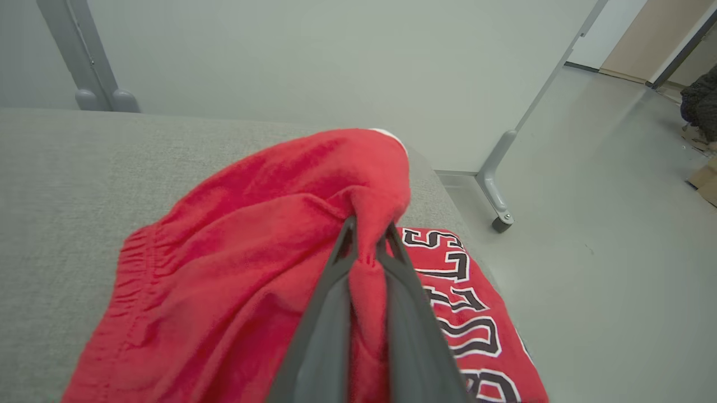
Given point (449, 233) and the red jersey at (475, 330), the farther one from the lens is point (449, 233).
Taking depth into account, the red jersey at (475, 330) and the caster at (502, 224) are 868 millimeters apart.
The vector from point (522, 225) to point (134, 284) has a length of 1164 millimeters.
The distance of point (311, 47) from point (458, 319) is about 558 millimeters.
